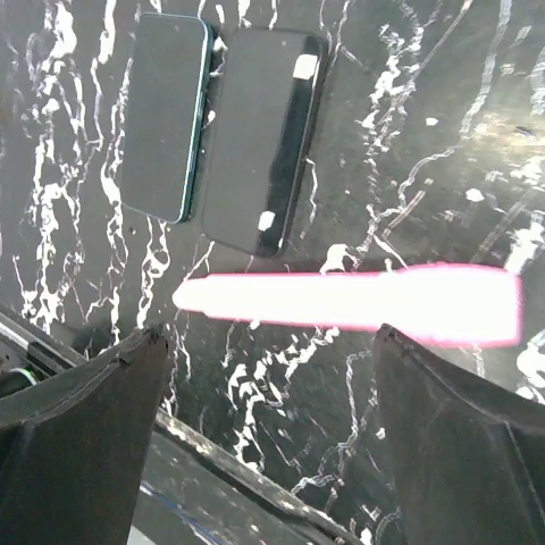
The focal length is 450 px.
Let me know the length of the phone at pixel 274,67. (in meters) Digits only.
0.149
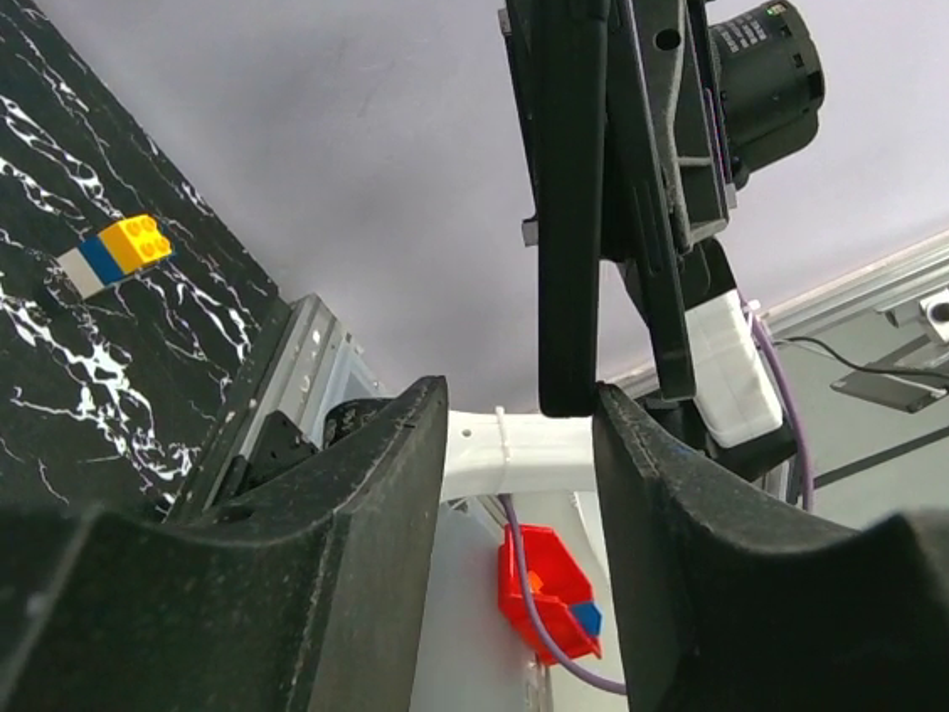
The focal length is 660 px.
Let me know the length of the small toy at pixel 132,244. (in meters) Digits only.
0.066
